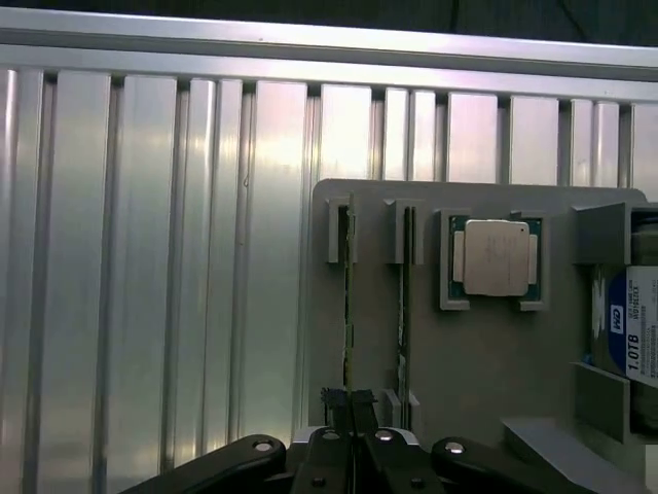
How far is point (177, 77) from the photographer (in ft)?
0.810

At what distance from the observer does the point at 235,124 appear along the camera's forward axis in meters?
0.246

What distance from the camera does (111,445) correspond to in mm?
238

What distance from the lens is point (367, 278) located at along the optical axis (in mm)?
238

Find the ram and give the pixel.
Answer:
(346, 309)

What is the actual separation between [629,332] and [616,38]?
1.361 meters

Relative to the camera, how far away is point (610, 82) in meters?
0.258

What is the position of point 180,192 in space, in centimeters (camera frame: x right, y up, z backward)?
(-9.0, 3.6, -24.5)

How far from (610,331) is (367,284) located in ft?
0.451

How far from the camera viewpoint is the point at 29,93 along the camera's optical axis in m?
0.241

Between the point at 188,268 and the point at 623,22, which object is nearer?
the point at 188,268

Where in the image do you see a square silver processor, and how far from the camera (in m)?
[497, 256], 0.229 m

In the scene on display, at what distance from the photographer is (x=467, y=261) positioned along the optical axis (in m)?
0.229

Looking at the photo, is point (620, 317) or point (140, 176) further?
point (140, 176)

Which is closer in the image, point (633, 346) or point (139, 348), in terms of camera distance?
point (633, 346)

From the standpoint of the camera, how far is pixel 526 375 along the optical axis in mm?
242

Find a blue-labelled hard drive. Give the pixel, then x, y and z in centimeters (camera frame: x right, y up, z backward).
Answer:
(628,334), at (15.8, -4.4, -21.1)

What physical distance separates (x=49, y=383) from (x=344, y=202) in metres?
0.204

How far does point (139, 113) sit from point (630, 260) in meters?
0.289

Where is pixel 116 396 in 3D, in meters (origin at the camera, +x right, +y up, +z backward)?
(-0.126, -0.086, -0.239)
